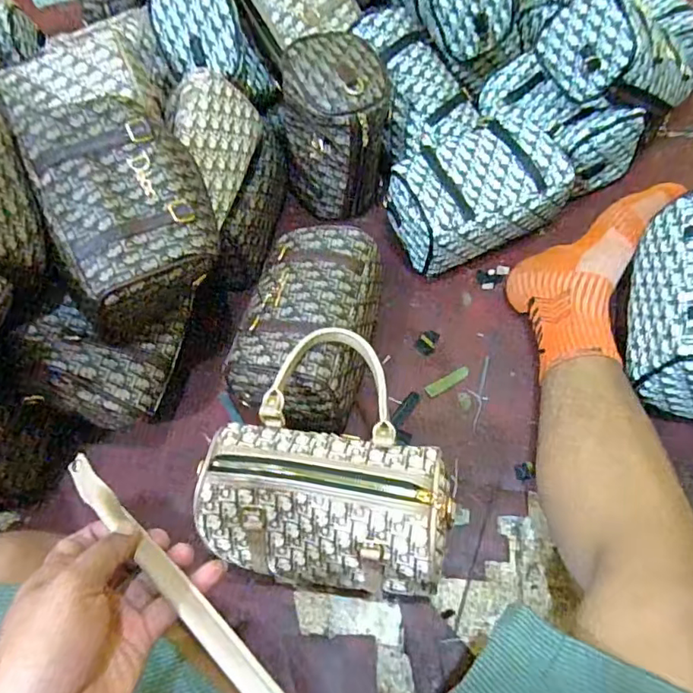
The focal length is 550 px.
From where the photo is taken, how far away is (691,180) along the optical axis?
1.04 meters

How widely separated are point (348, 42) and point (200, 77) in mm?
200

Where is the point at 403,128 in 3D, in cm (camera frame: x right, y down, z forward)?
(8.3, -31.7, 80.1)

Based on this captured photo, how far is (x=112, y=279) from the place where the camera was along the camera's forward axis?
516mm

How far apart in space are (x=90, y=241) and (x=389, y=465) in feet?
1.18

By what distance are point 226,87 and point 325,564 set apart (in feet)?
1.95

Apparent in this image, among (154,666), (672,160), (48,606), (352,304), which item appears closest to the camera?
(48,606)

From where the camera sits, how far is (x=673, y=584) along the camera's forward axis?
0.38m

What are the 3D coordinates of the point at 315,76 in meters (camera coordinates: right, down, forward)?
(-0.039, -0.339, 0.691)

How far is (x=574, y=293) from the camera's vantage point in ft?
2.15

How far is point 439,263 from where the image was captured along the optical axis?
2.385ft

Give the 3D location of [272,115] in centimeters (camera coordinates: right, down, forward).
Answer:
(-12.0, -37.4, 89.4)

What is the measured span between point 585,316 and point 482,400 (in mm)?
152

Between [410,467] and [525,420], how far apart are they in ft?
0.77

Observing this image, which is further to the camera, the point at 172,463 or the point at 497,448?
the point at 172,463

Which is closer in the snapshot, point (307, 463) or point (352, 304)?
point (307, 463)

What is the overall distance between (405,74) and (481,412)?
0.49 meters

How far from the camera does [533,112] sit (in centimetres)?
84.4

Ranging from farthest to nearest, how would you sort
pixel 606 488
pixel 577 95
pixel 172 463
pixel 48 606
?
pixel 577 95, pixel 172 463, pixel 606 488, pixel 48 606

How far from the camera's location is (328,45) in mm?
726

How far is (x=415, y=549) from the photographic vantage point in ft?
1.43

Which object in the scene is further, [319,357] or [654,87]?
[654,87]

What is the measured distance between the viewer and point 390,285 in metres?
0.78
